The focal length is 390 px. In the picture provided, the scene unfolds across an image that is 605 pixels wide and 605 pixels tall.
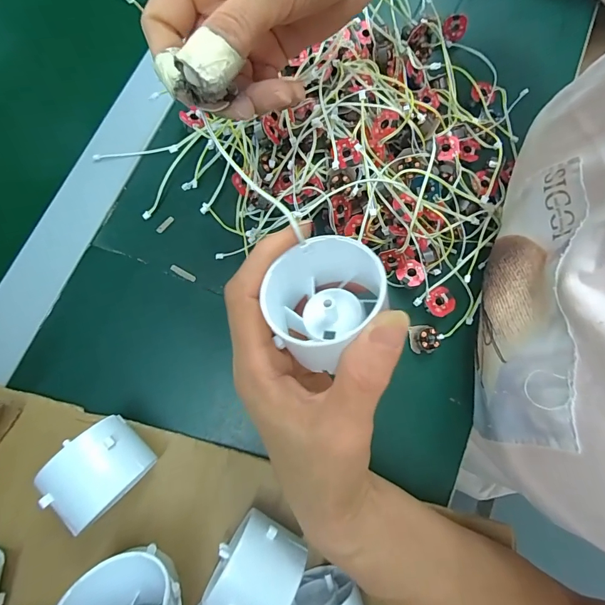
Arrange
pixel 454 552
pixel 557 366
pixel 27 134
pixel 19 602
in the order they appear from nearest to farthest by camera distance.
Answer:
pixel 557 366, pixel 454 552, pixel 19 602, pixel 27 134

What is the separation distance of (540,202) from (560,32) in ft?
0.835

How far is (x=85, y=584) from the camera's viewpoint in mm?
187

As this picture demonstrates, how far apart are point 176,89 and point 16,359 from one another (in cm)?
20.2

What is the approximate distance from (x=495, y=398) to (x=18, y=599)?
0.283 meters

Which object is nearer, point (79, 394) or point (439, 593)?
point (439, 593)

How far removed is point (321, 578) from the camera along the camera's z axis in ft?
0.749

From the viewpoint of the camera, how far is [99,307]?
0.266 meters

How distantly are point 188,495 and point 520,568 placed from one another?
0.193m

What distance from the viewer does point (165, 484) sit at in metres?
0.239

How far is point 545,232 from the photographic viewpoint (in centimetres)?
20.9

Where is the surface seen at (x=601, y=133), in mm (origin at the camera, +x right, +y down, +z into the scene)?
(143, -81, 183)

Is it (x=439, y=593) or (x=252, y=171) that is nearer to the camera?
(x=439, y=593)

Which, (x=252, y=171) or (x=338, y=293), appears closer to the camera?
(x=338, y=293)

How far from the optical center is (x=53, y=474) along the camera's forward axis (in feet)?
0.646

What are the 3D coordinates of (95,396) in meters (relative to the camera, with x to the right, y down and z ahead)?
(-0.133, 0.060, 0.254)

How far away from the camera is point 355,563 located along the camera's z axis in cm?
17.9

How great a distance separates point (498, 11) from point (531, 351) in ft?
1.118

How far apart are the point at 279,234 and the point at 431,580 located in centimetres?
17.6

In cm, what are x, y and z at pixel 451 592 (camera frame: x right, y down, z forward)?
(7.0, 13.6, 19.2)

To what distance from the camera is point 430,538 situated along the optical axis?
0.200m

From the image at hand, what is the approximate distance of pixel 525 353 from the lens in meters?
0.197

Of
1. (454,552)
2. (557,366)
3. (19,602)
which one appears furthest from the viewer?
(19,602)
